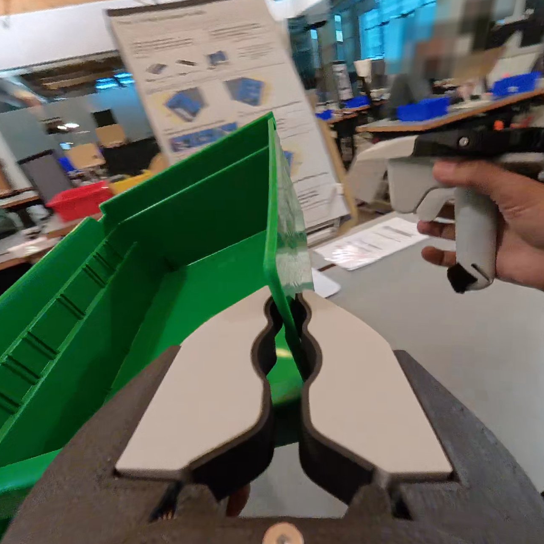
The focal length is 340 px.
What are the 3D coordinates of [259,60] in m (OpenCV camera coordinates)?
(-0.022, -0.376, 0.674)

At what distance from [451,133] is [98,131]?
582.5cm

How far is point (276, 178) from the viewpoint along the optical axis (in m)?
0.185

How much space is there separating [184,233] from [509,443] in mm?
420

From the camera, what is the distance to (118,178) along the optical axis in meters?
2.129

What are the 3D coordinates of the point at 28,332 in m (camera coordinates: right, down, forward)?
(-0.158, 0.041, 0.226)

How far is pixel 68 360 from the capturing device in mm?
238

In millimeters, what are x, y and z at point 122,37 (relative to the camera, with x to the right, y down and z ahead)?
(-243, -377, 626)

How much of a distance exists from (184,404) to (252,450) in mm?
19

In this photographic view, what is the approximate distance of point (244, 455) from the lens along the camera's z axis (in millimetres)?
66

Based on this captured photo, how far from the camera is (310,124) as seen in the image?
0.673 metres

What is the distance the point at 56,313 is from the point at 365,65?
5145mm

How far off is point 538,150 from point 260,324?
262 millimetres

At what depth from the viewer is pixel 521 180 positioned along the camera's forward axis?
239 millimetres

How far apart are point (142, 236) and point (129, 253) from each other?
0.087 ft

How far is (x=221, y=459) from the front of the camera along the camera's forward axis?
0.063m

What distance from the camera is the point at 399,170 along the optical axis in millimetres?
295

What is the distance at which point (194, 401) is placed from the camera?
7.6cm
